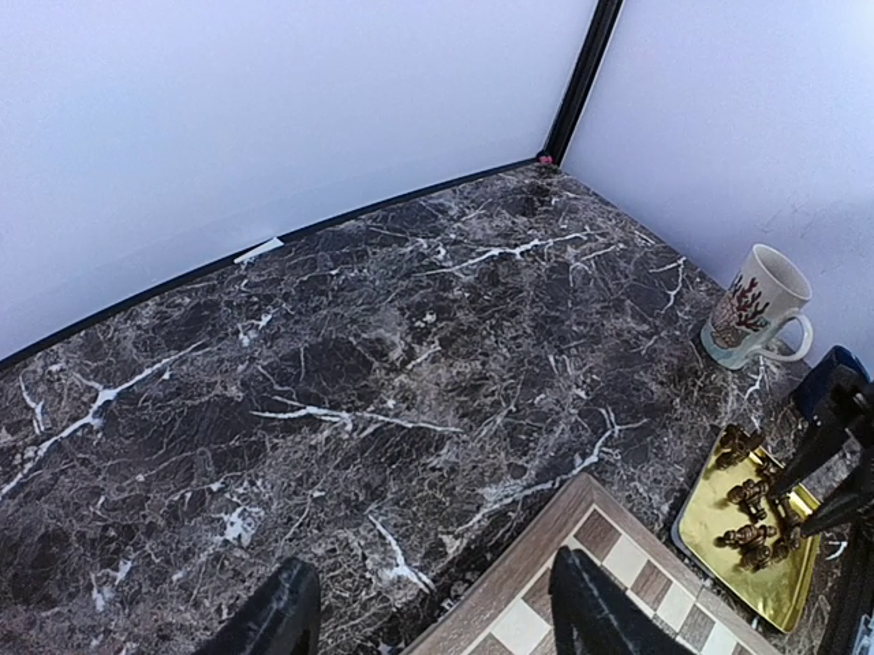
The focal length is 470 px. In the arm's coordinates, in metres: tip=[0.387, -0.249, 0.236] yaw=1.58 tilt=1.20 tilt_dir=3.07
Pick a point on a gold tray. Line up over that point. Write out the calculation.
Gold tray: pixel (774, 590)
Spot straight below the gripper: (364, 652)
Error right in the picture ≈ 0.374 m
Error up in the picture ≈ 0.014 m
Picture right, in the arm's axes = (cos(yaw), sin(yaw)) = (cos(1.58), sin(1.58)) = (-0.009, 1.000)
Picture up, in the arm's axes = (-sin(yaw), cos(yaw)) = (-1.000, -0.009)
Move = error right × picture right + error up × picture up = 0.374 × (-0.009, 1.000) + 0.014 × (-1.000, -0.009) = (-0.017, 0.374) m
Goal = tip + move = (0.387, -0.249) + (-0.017, 0.374) = (0.370, 0.125) m
Length of the move = √((-0.017)² + 0.374²) = 0.374 m
Already lined up (within 0.02 m)? 0.374 ≥ 0.02, so no
